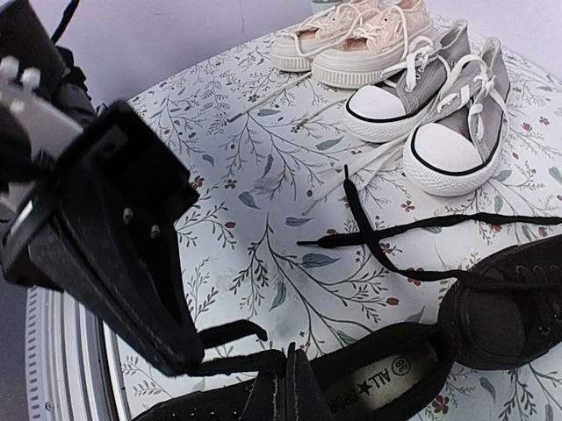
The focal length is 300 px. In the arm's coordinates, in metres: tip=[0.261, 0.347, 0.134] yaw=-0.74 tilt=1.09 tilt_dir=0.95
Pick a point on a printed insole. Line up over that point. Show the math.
Printed insole: at (383, 381)
Going straight down, the gripper lands at: (326, 380)
Offset right in the image ~ 0.039 m
Offset up in the image ~ -0.006 m
Image right, in the arm's axes = (cos(yaw), sin(yaw)) = (cos(-0.74), sin(-0.74)) = (0.738, -0.674)
Image up, in the arm's axes = (-sin(yaw), cos(yaw)) = (0.674, 0.738)
Move = offset right * image right + offset up * image up = 0.039 * (0.738, -0.674) + (-0.006) * (0.674, 0.738) = (0.025, -0.031) m
Target = tip + move = (0.261, 0.347) + (0.025, -0.031) = (0.286, 0.316) m
Length of the move = sqrt(0.025**2 + (-0.031)**2) = 0.040 m
Lined up before moving (within 0.02 m)? 0.040 >= 0.02, so no
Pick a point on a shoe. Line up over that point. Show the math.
Shoe: at (378, 46)
Going straight down, the gripper lands at: (326, 380)
Offset right in the image ~ 0.120 m
Offset up in the image ~ 0.367 m
Image right, in the arm's axes = (cos(yaw), sin(yaw)) = (cos(-0.74), sin(-0.74)) = (0.738, -0.674)
Image up, in the arm's axes = (-sin(yaw), cos(yaw)) = (0.674, 0.738)
Move = offset right * image right + offset up * image up = 0.120 * (0.738, -0.674) + 0.367 * (0.674, 0.738) = (0.336, 0.190) m
Target = tip + move = (0.261, 0.347) + (0.336, 0.190) = (0.597, 0.537) m
Length of the move = sqrt(0.336**2 + 0.190**2) = 0.386 m
Lined up before moving (within 0.02 m)? 0.386 >= 0.02, so no
